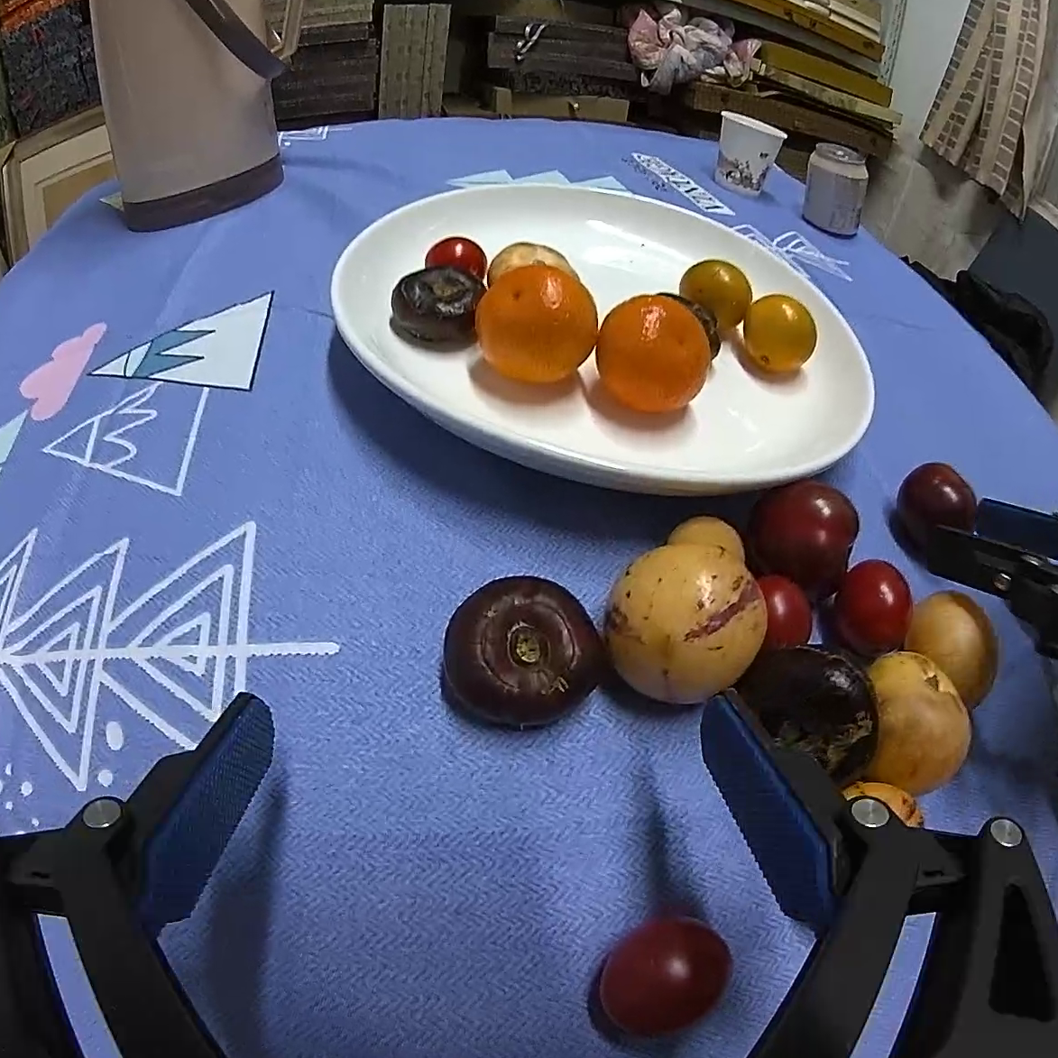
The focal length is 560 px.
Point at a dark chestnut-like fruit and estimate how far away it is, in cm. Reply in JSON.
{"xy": [523, 651], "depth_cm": 14.2}
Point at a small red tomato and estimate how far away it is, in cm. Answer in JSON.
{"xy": [874, 598], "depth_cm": 14.9}
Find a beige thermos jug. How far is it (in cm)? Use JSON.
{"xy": [223, 142], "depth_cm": 32.7}
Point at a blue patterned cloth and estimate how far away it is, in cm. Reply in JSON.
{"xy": [197, 509], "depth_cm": 18.6}
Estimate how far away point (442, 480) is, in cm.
19.9
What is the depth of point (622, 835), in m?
0.131
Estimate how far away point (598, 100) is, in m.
1.073
